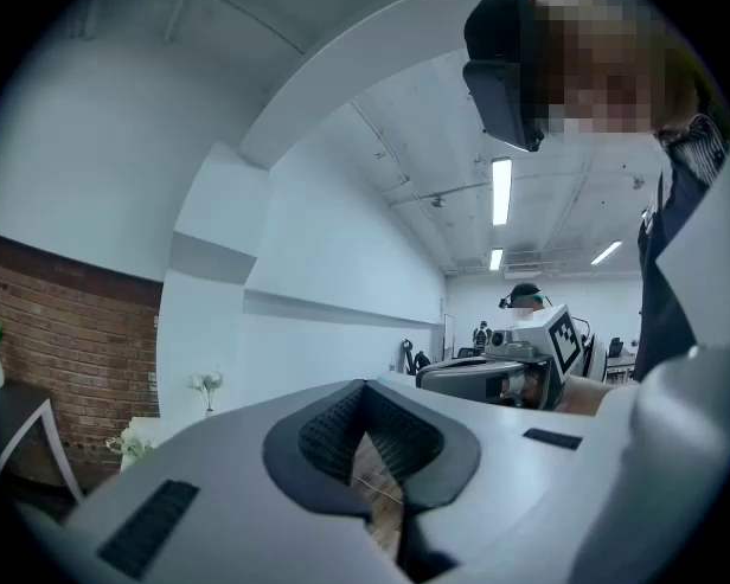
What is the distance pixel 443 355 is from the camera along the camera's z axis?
11.053 feet

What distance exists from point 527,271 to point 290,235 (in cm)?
424.2

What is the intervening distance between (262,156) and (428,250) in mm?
2948

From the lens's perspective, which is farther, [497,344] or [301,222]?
[301,222]

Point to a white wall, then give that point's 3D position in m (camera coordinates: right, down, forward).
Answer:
[317, 252], at (-0.332, -0.272, 1.205)

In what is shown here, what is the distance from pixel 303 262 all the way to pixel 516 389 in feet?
3.81

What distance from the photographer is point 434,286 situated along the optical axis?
10.877ft

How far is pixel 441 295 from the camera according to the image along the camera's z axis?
145.70 inches

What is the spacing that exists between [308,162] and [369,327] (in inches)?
62.68

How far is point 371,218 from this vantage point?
176.1 centimetres

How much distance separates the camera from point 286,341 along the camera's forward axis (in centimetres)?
113.5

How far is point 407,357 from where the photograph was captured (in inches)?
97.58

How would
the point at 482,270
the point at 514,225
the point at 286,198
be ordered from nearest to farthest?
1. the point at 286,198
2. the point at 514,225
3. the point at 482,270

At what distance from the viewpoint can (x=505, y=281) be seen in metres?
3.37

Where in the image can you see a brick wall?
(71,347)

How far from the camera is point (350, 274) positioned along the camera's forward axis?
1.47 meters

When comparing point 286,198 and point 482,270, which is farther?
point 482,270

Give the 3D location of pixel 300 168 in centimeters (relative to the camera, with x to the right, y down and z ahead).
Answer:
(-45.1, -87.0, 107.7)

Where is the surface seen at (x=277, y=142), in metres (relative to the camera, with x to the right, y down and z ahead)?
(-0.400, -0.695, 0.639)
